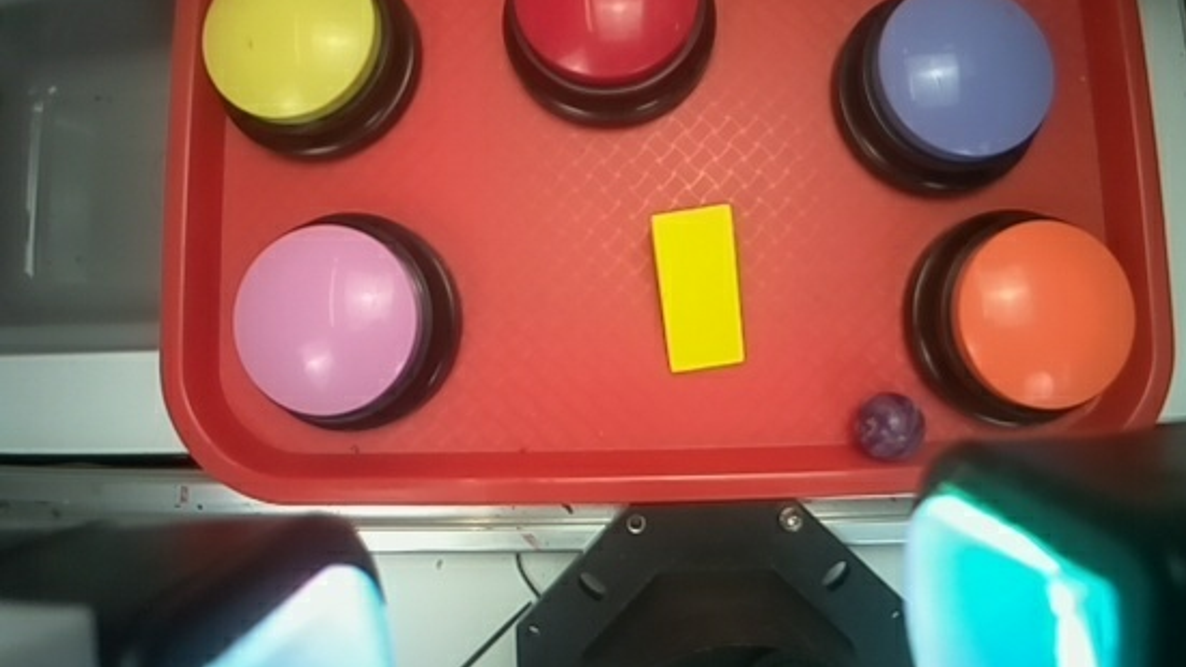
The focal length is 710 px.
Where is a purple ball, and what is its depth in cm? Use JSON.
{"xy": [887, 431], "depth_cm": 26.6}
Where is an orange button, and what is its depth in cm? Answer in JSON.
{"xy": [1045, 302], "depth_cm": 25.6}
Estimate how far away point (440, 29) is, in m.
0.298
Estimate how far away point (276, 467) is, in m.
0.278
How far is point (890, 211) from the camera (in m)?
0.295
